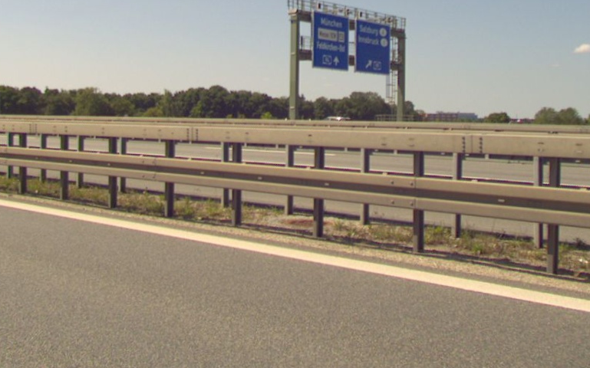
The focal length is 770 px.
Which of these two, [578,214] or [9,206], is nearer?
[578,214]

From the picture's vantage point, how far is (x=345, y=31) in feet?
198

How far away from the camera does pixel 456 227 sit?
1096cm

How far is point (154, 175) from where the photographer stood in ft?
33.3

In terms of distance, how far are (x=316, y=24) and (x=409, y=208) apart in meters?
51.2

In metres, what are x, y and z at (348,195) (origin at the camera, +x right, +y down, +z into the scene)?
(0.55, 0.10, 8.08)

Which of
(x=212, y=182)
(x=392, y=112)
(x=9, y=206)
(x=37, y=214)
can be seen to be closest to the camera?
(x=212, y=182)

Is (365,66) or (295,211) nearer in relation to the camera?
(295,211)

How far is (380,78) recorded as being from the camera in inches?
2546

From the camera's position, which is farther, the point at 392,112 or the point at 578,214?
the point at 392,112

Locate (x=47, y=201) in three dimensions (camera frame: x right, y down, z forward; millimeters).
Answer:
(-4112, 280, 12586)

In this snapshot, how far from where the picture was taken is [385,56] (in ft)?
213

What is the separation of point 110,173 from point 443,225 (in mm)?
4816

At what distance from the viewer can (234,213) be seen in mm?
11684

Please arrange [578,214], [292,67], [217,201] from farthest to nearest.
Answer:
[292,67] > [217,201] > [578,214]

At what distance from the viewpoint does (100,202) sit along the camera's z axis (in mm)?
12590

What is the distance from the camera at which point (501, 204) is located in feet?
23.2

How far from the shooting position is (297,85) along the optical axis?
186 ft

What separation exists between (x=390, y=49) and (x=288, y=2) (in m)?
12.7

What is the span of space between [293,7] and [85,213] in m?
48.9

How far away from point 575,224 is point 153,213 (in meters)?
6.44

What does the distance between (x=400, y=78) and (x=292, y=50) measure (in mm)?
15364

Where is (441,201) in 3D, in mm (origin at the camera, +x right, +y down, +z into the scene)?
(1390, 144, 7456)
